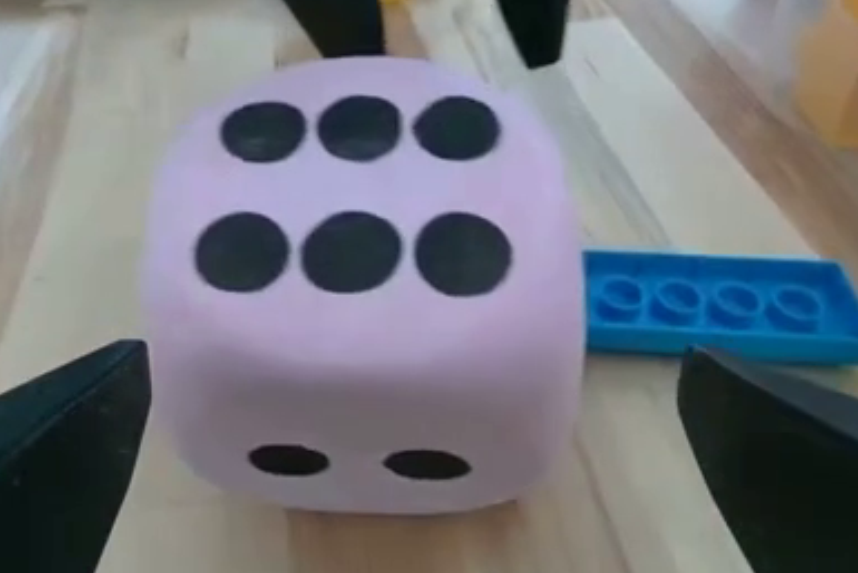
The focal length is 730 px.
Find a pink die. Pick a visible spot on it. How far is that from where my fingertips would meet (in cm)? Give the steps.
Where the fingertips would meet: at (425, 373), depth ≈ 10.9 cm
Pink die: at (366, 331), depth ≈ 11.6 cm
Ahead = object depth - fingertip depth = 11.6 - 10.9 = 0.7 cm
Right of the fingertips ≈ -0.9 cm
Down from the fingertips ≈ -0.6 cm
Total distance = sqrt(ahead^2 + right^2 + down^2) = sqrt(0.7^2 + (-0.9)^2 + (-0.6)^2) = 1.3 cm
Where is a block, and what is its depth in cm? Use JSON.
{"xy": [763, 308], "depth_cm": 20.7}
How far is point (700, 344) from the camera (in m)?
0.200
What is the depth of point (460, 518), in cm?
17.4
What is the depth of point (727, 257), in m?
0.217
